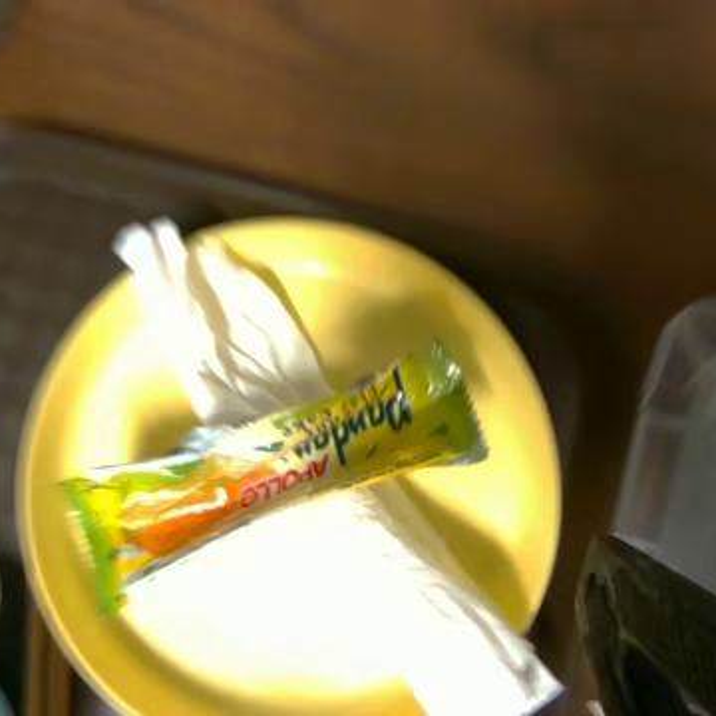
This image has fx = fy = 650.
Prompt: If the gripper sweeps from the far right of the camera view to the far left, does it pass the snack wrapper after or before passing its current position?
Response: after

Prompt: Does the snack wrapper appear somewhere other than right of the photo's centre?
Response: yes

